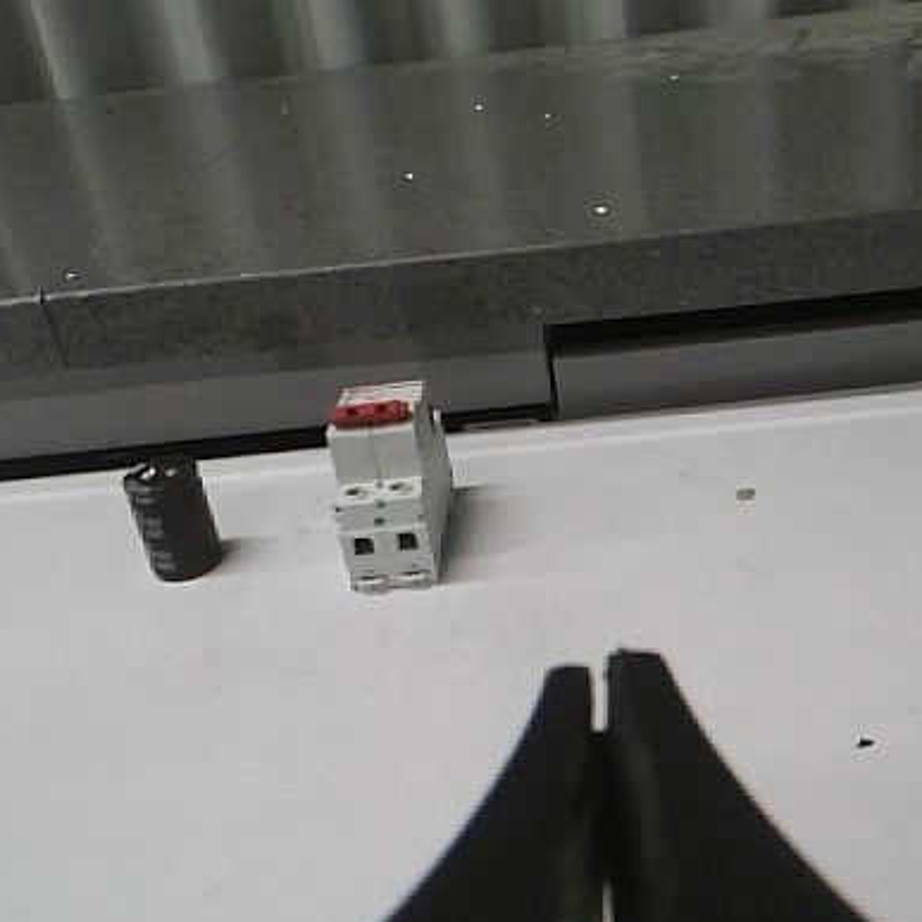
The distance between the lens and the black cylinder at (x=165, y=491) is 48 cm.
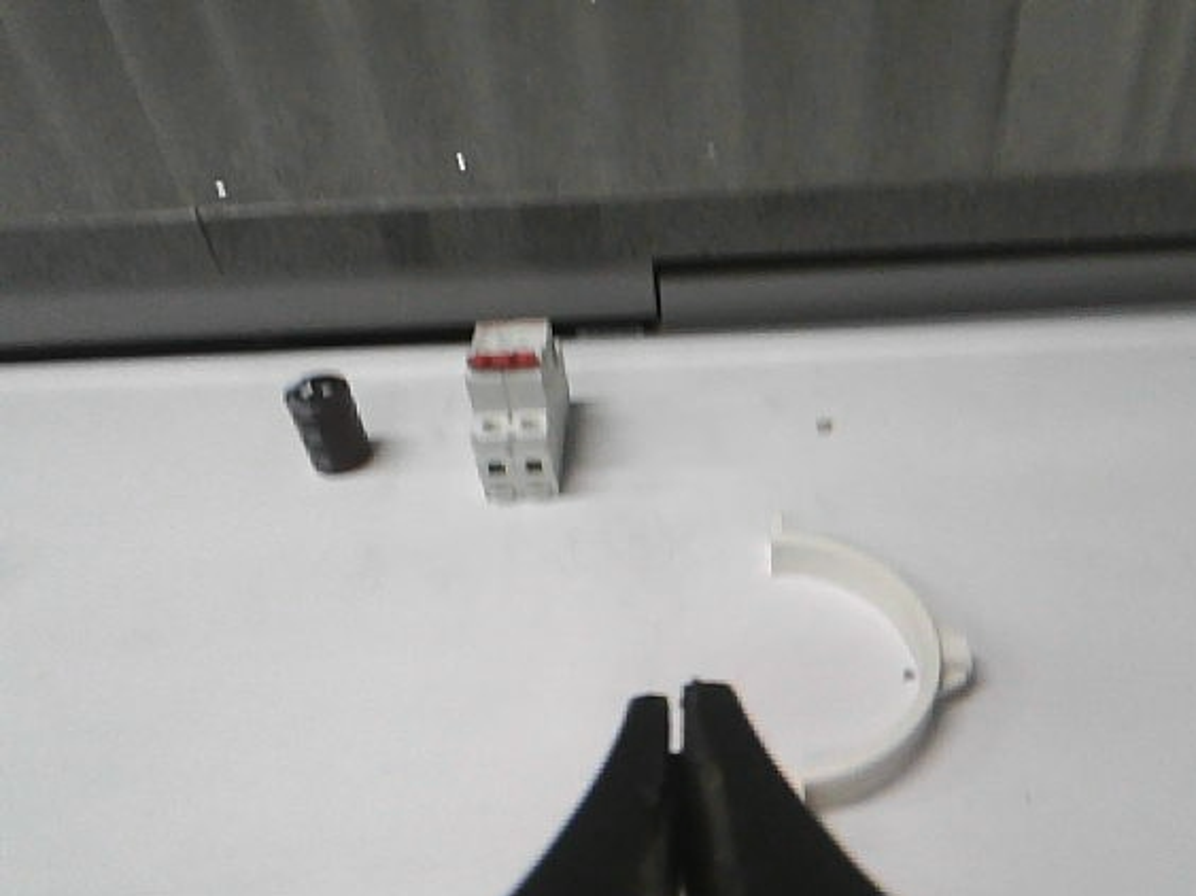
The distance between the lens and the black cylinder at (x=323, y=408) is 49 cm.
